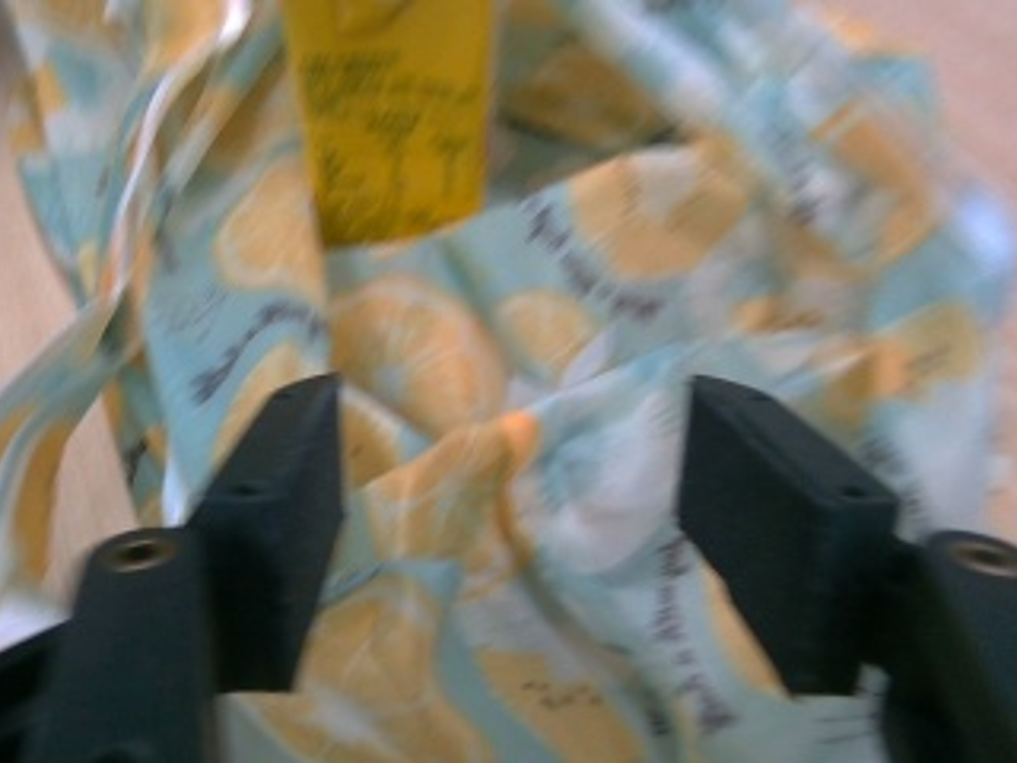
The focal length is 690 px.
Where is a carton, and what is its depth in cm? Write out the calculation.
Location: (395, 109)
Endpoints: (303, 123), (487, 123)
Size in the image = 487 - 303 = 184 px
Actual size: about 4.0 cm
Distance = focal length * actual size / size in the image = 690 * 4.0 / 184 = 15.0 cm
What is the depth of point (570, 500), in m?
0.151
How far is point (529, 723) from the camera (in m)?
0.140
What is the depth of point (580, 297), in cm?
17.5
